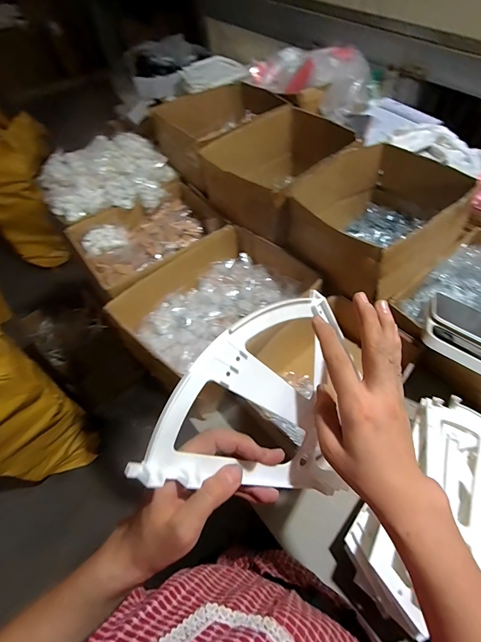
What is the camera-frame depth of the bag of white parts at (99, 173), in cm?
87.1
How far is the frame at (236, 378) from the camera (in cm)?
33.4
